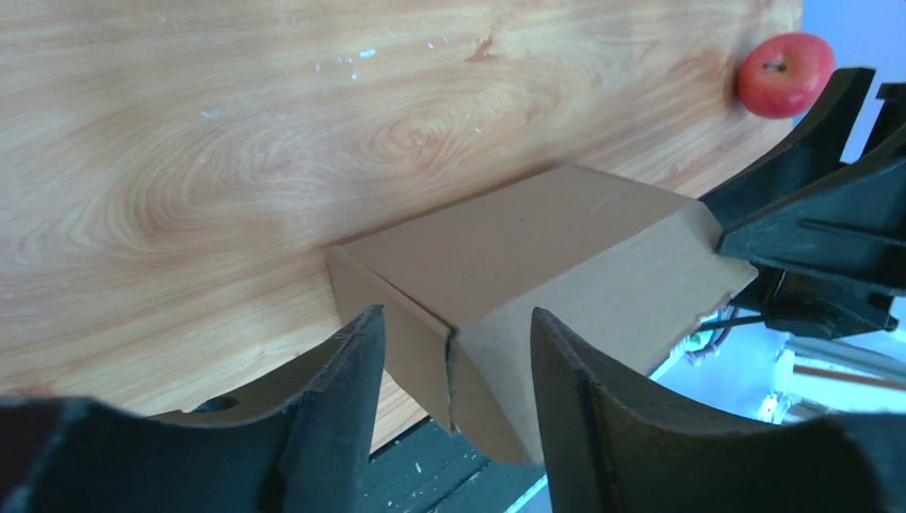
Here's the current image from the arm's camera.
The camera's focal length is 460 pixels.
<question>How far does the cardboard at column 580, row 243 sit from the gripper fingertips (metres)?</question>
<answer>Distance is 0.085 metres.</answer>
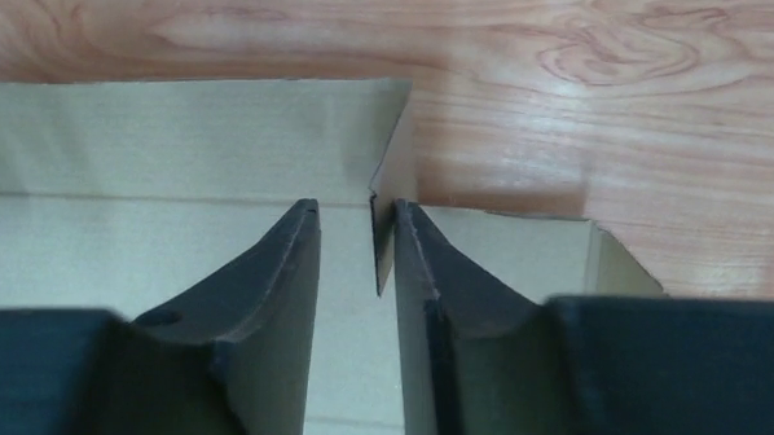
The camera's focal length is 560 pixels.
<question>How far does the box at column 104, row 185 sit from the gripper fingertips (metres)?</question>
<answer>Distance is 0.094 metres.</answer>
